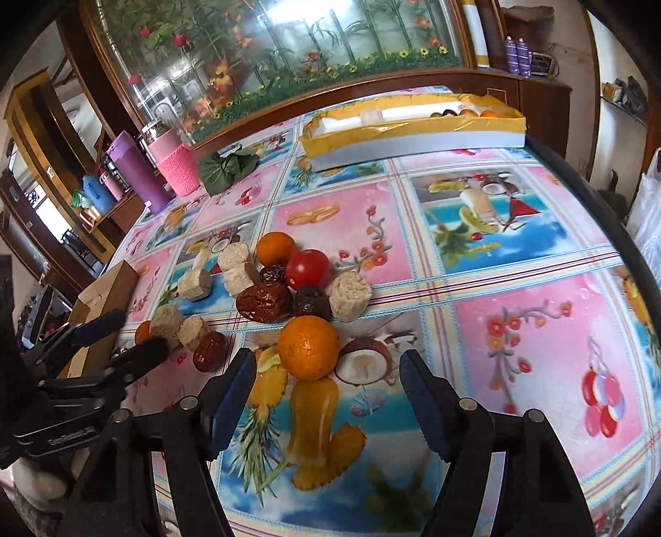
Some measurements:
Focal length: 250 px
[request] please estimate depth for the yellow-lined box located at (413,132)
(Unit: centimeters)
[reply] 23.6cm
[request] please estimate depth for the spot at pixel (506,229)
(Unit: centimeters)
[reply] 15.8cm
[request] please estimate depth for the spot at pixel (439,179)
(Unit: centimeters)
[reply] 21.8cm
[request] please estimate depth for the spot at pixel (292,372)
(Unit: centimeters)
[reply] 13.3cm
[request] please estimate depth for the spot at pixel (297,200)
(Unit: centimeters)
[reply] 26.9cm
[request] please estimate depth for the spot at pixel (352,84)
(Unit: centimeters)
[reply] 90.0cm
